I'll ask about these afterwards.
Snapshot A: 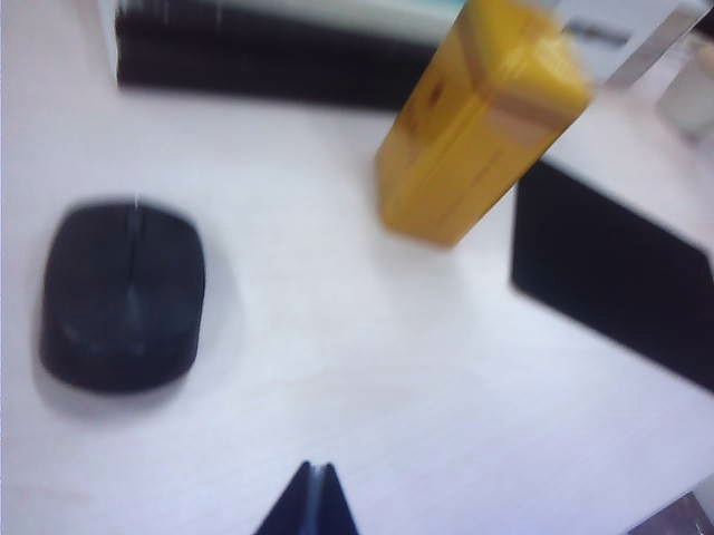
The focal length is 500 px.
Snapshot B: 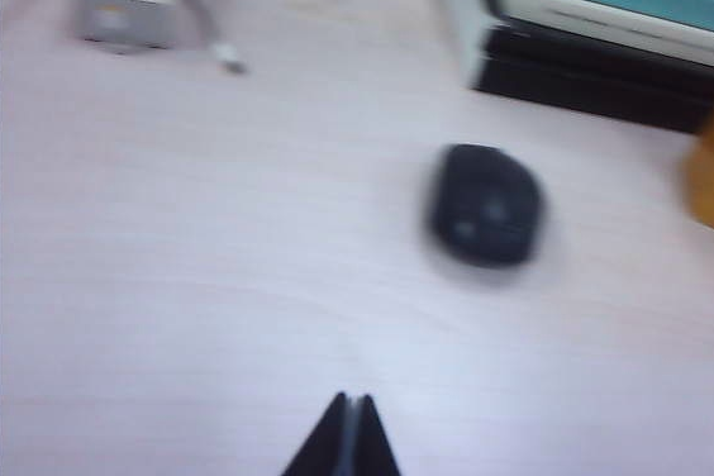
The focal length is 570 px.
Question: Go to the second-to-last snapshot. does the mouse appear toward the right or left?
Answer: Left.

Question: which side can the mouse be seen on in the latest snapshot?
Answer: Right.

